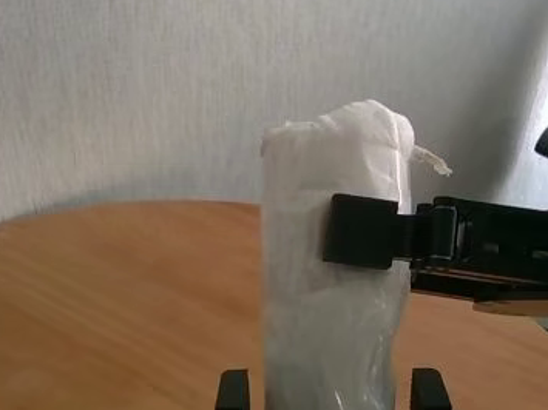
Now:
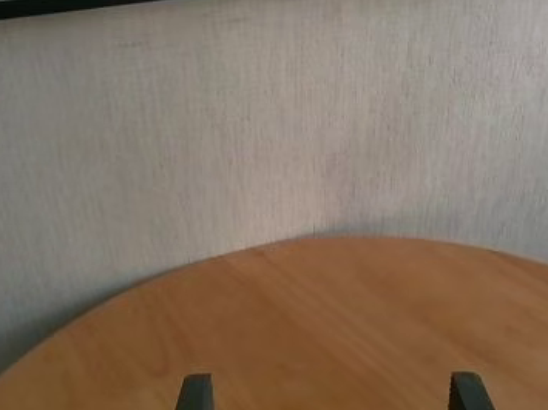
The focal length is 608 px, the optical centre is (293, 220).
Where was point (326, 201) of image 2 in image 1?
[43, 172]
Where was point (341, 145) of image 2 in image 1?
[50, 108]
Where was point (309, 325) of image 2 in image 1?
[36, 309]
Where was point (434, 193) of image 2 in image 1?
[164, 153]
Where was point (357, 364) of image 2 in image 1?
[94, 339]
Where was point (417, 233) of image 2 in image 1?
[153, 197]
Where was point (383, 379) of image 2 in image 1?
[124, 349]
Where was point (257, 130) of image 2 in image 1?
out of view
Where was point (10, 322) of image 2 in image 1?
out of view
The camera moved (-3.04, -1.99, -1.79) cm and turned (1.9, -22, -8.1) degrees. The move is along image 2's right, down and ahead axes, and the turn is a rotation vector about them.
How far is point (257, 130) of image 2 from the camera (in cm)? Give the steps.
Match in image 1: out of view, so can't triangulate
Depth by eye ≈ 52.0 cm
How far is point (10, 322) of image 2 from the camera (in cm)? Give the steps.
Match in image 1: out of view, so can't triangulate
Depth by eye ≈ 52.2 cm
